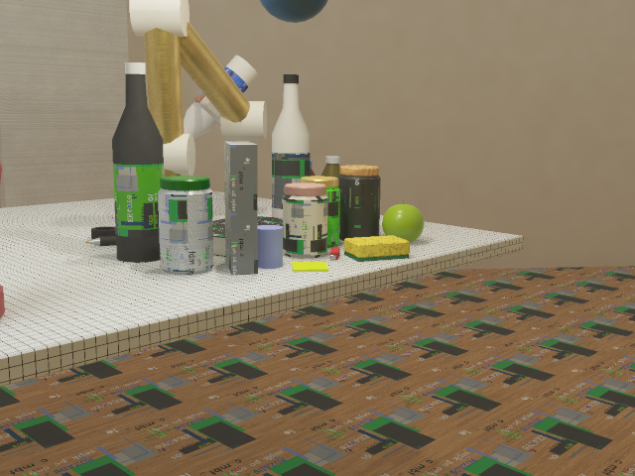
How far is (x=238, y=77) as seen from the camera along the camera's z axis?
1.780 m

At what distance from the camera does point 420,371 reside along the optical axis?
272.3cm

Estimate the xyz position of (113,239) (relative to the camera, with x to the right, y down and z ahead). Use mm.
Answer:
(-348, 2, 1235)

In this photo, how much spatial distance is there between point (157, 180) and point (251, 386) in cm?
158.8

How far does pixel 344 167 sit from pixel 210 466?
1.092 metres

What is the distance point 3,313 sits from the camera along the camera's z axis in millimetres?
816

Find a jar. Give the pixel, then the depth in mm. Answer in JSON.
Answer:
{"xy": [305, 220], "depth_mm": 1135}

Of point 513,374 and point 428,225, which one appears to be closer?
point 428,225

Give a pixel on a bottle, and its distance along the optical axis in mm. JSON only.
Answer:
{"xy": [137, 174], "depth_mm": 1086}

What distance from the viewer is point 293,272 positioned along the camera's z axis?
3.457 feet

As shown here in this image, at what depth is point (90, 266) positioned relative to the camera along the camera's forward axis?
1.081 meters

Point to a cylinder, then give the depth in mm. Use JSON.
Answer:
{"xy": [270, 246], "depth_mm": 1069}

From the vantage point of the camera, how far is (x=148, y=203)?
3.607 feet

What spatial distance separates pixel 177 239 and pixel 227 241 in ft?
0.283

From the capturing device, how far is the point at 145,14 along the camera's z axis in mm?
1280

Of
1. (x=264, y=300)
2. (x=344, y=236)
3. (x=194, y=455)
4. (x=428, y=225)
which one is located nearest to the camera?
(x=264, y=300)

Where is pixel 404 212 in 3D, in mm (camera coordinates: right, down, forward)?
(153, -44, 1258)

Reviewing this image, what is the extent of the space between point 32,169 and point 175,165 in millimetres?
1379

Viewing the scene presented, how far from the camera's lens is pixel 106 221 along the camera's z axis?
1.498 meters
